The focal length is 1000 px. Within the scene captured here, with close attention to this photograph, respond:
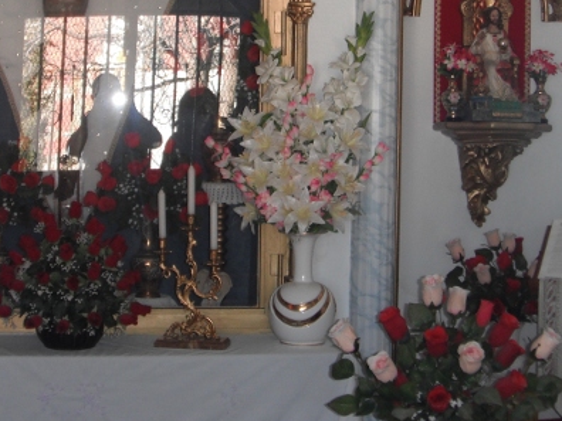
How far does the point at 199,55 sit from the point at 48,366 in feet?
5.51

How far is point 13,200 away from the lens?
4.77 meters

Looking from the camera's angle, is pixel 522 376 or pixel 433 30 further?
pixel 433 30

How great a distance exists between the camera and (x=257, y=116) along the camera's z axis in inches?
171

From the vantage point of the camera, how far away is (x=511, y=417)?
3543 mm

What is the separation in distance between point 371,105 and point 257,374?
138 cm

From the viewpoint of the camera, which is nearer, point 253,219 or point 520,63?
point 253,219

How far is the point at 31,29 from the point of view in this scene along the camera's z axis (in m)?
4.83

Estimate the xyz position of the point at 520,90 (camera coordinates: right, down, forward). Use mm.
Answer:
(1267, -643, 5340)

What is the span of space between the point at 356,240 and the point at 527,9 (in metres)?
1.68

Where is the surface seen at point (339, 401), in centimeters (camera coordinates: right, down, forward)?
(21, 68, 362)

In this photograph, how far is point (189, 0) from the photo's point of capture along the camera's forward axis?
16.0 ft

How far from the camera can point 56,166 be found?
15.8 feet

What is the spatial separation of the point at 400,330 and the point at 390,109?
4.82 ft

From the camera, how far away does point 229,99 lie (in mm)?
4864

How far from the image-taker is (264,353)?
429 centimetres

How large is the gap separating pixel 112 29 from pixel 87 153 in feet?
2.08

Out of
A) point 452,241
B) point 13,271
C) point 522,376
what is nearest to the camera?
point 522,376

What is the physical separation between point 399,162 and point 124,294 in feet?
5.28

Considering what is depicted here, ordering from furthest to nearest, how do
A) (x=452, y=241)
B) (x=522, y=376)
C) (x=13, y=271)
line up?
1. (x=452, y=241)
2. (x=13, y=271)
3. (x=522, y=376)

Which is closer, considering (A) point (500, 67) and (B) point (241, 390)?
(B) point (241, 390)

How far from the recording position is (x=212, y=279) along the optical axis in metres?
4.72

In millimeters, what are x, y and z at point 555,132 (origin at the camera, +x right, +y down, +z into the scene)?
(1484, -426, 5471)
